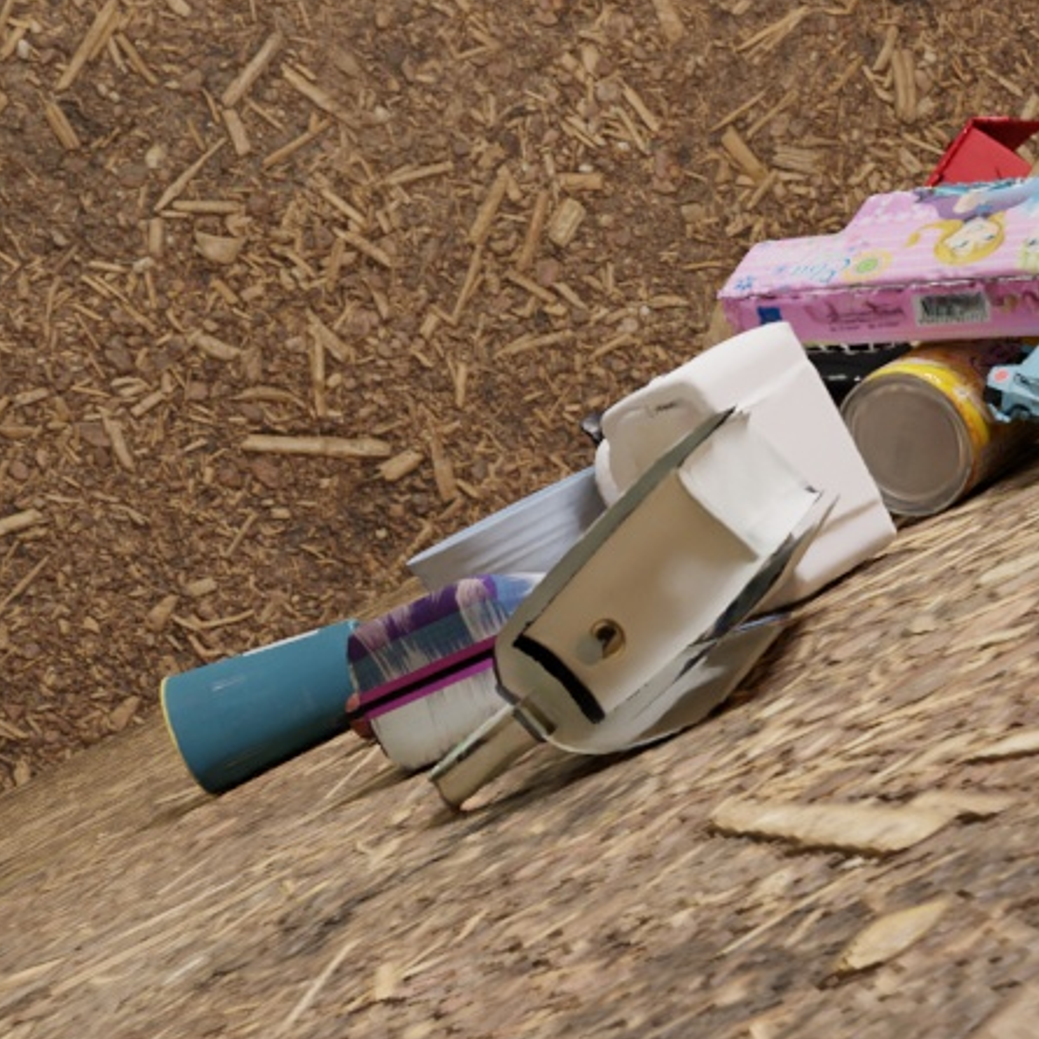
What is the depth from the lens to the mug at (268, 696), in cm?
130.7
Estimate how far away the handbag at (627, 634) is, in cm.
77.4
